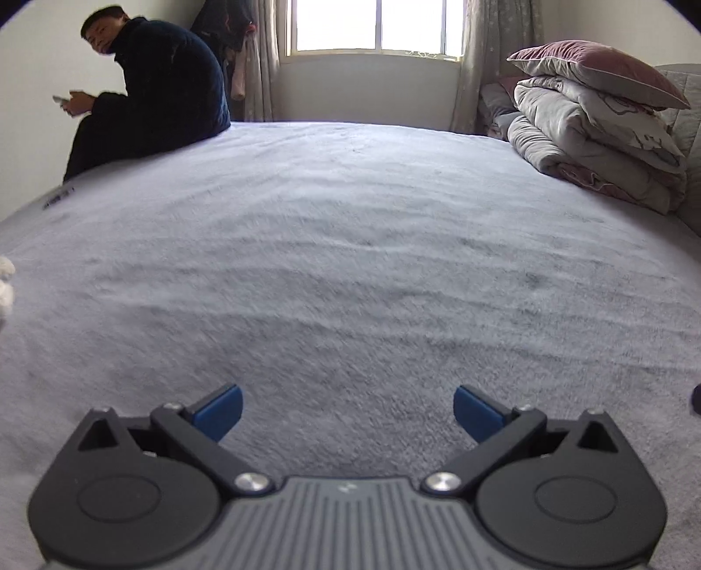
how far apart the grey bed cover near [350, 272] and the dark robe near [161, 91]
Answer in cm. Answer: My estimate is 110.2 cm.
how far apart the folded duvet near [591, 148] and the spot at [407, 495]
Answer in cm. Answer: My estimate is 95.2 cm.
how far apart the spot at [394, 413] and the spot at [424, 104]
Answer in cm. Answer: My estimate is 250.5 cm.
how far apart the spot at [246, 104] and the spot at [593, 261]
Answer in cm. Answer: My estimate is 247.4 cm.
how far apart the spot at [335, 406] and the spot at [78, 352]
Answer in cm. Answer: My estimate is 19.7 cm.
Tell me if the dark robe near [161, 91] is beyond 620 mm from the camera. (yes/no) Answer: yes
